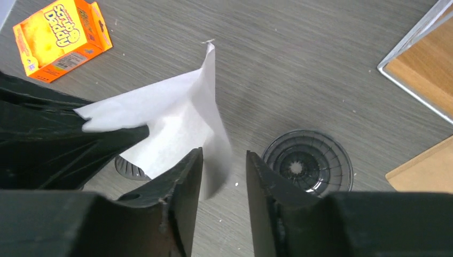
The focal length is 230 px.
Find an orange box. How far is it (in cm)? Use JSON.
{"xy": [62, 35], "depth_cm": 39.8}
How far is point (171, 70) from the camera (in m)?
0.398
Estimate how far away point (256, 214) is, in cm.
9.8
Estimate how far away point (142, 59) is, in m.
0.411
